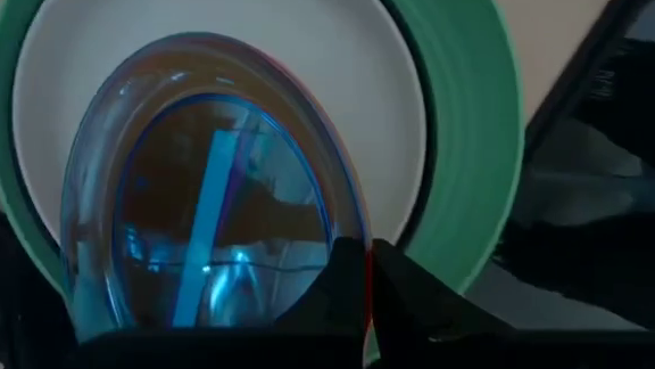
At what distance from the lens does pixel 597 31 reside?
0.222 m

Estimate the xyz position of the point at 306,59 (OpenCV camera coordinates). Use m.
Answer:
(-0.011, -0.068, 0.205)

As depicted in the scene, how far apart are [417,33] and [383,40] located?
18 mm

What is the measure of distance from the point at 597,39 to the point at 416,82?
0.408 feet

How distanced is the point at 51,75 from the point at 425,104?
0.637 ft

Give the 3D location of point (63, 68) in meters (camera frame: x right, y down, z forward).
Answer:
(-0.135, -0.059, 0.191)

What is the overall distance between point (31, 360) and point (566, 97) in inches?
14.34

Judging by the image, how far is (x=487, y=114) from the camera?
19.4 cm

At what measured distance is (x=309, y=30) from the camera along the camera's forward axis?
20.1 cm

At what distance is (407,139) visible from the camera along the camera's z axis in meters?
0.209

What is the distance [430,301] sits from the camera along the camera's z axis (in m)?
0.066

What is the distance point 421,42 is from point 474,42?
2.7 centimetres

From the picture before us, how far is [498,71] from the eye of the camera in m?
0.183

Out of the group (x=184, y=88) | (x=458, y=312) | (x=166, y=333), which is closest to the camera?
(x=166, y=333)

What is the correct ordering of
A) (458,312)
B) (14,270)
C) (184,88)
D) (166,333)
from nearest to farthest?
(166,333)
(458,312)
(184,88)
(14,270)

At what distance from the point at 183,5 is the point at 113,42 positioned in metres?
0.042

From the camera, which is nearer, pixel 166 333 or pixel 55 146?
pixel 166 333

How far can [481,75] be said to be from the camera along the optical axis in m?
0.188

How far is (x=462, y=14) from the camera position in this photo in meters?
0.180

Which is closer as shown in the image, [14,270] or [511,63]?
[511,63]

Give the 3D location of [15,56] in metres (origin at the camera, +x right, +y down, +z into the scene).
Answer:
(-0.148, -0.060, 0.178)

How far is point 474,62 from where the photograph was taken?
0.613 feet
